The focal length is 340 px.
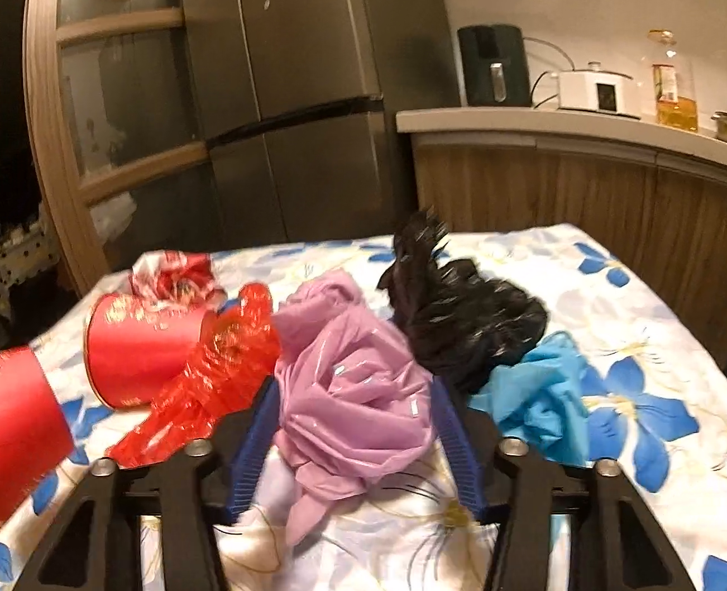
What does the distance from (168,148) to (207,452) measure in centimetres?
133.8

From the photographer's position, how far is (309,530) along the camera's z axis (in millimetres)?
107

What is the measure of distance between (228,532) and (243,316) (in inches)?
4.32

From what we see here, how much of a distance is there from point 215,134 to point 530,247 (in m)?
1.074

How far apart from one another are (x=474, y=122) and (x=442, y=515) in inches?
30.48

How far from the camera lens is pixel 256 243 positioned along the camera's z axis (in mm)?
1138

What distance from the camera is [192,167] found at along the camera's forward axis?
112.5 cm

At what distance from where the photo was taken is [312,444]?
12.0cm

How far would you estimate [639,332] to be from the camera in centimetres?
20.0

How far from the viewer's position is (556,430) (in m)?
0.113

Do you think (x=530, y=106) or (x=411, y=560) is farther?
(x=530, y=106)

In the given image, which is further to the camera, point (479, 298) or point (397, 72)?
point (397, 72)

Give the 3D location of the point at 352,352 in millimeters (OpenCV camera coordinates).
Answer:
(-4, 23, 136)

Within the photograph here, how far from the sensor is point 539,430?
117 millimetres

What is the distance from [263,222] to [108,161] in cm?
61.9

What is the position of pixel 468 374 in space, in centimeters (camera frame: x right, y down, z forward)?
(4.4, 3.3, 13.5)

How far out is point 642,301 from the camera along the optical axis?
23.4cm

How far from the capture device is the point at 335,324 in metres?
0.139

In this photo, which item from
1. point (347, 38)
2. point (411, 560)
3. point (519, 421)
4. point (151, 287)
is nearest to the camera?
point (411, 560)

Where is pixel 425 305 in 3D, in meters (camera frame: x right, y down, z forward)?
(0.024, 0.004, 0.134)

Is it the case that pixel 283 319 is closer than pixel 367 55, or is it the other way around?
pixel 283 319

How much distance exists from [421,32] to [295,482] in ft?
3.775

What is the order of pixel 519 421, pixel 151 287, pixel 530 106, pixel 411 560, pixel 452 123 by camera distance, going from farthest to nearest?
pixel 530 106, pixel 452 123, pixel 151 287, pixel 519 421, pixel 411 560
